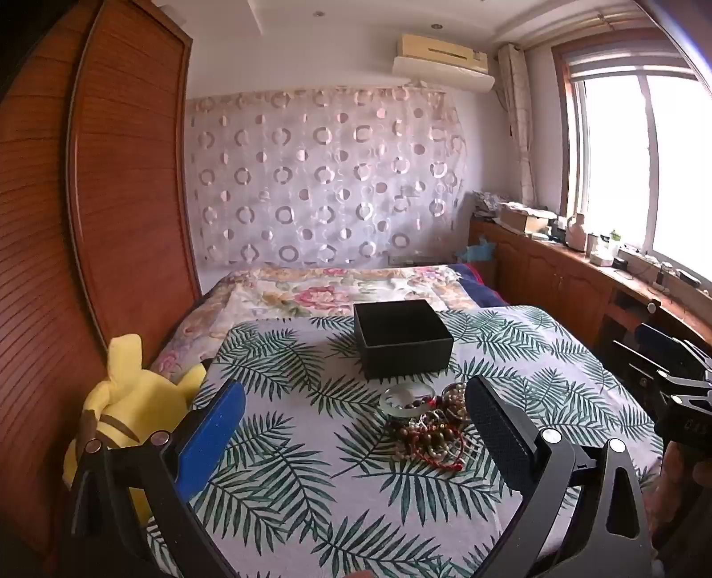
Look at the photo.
<question>I'm wondering how far the spot at <220, 257> is from the palm-leaf cloth @ <284, 448>. (in m) Leave out the unit.</question>
<answer>2.23</answer>
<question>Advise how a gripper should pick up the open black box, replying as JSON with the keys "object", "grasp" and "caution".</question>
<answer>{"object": "open black box", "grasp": "pinch one upright side wall, with one finger inside and one outside", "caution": "grip gently and keep it level so the wall does not bend"}</answer>
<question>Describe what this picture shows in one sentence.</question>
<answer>Robot grippers reach over a leaf-patterned cloth holding an open black box and a pile of beaded jewelry, in a bedroom with a wooden wardrobe, a bright window and a yellow plush toy.</answer>
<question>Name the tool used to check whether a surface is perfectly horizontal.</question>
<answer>A spirit level</answer>
<question>Compared to the palm-leaf cloth @ <284, 448>, how much farther from the lens is the point @ <334, 289> (m)? Leave out the unit.</question>
<answer>1.11</answer>
